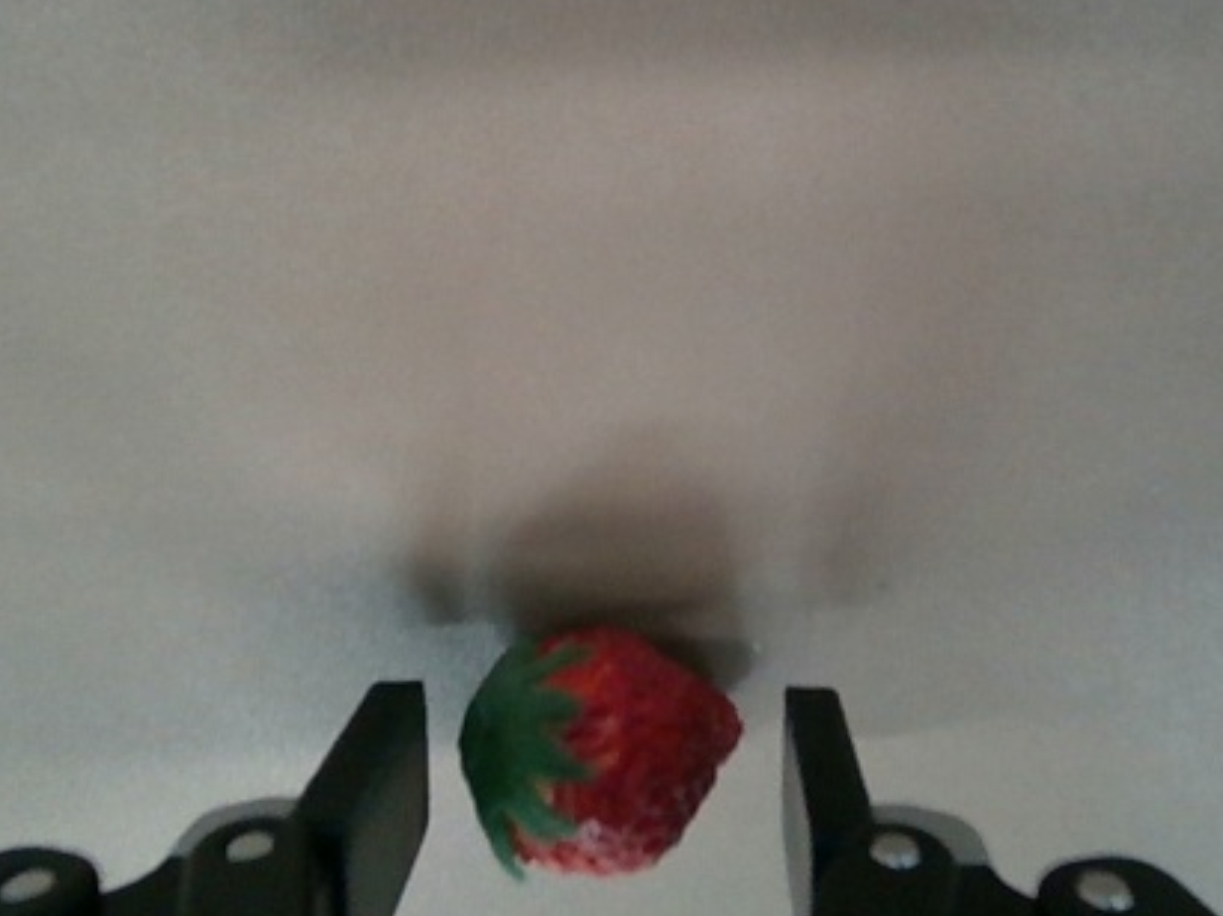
Before the grasp: does the strawberry at (596,742) fit within a 20 millimetres grip aperture? Answer yes or no.

No

Need depth of the strawberry at (596,742) from the camera. A rough figure will do.

135 millimetres

